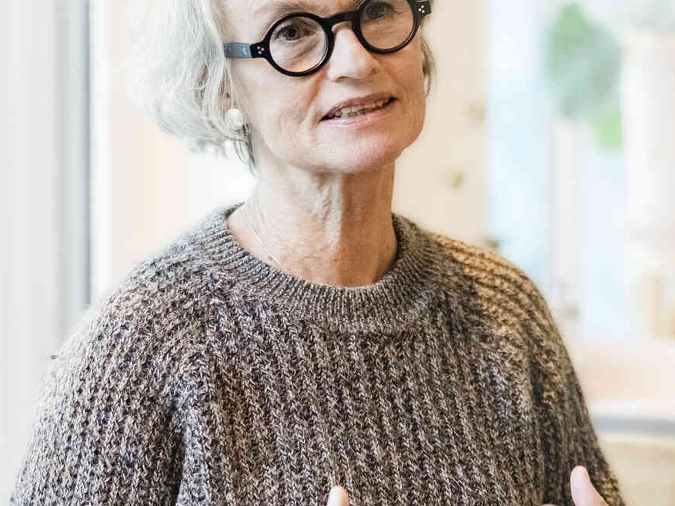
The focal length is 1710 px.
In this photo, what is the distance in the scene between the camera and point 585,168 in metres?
5.63

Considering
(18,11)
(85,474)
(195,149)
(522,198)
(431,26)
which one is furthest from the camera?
(522,198)

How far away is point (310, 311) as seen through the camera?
1.53 meters

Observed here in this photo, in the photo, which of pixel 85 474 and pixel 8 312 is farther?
pixel 8 312

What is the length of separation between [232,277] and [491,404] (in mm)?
264

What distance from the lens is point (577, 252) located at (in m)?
5.57

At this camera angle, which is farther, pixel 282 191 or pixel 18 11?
pixel 18 11

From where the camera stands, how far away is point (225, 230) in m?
1.59

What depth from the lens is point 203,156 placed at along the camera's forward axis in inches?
104

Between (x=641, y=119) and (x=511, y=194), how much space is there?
4.51 ft

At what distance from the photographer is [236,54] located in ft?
5.08

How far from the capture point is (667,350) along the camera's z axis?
3.06 m

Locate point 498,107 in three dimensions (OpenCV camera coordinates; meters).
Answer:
(0.49, -0.44, 5.18)

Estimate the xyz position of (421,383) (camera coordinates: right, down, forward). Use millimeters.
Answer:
(76, 117, 1533)

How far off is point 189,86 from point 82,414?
35 centimetres

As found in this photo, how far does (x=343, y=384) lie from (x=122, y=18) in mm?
1170

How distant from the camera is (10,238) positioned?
246 cm

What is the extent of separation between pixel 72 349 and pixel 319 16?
0.37 metres

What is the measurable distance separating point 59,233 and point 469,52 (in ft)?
3.92

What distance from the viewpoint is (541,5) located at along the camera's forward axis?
17.7 feet

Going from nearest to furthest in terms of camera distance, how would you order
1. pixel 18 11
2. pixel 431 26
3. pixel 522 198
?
1. pixel 18 11
2. pixel 431 26
3. pixel 522 198

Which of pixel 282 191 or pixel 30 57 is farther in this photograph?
pixel 30 57

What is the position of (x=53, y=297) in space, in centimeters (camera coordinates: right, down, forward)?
(-41, 7, 252)
